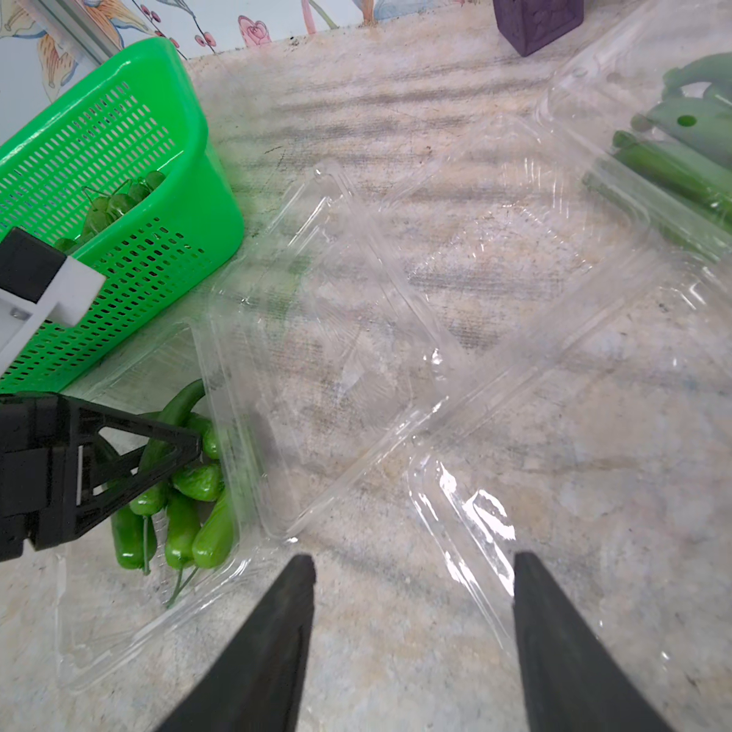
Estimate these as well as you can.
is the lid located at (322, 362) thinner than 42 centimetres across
Yes.

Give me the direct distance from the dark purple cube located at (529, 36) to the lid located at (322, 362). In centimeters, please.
30.9

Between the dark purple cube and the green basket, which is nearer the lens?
dark purple cube

